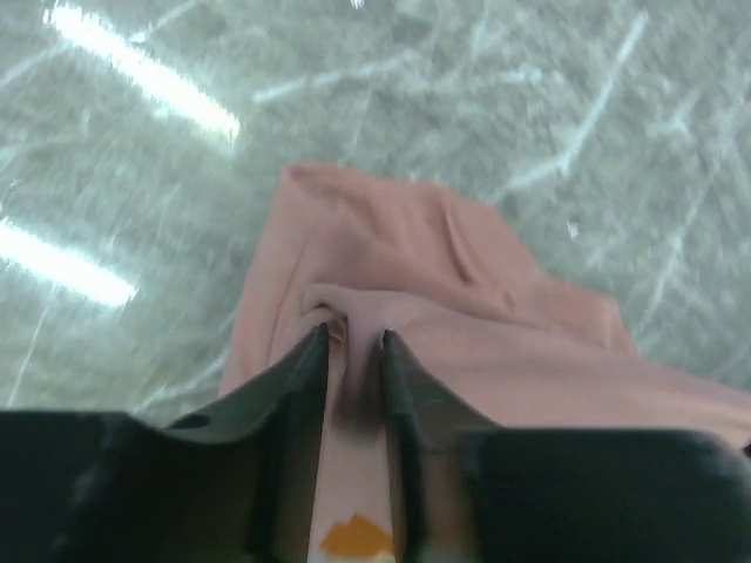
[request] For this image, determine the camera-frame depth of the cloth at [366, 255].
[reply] 8.3 inches.
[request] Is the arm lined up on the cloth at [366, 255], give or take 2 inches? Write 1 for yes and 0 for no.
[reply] 1
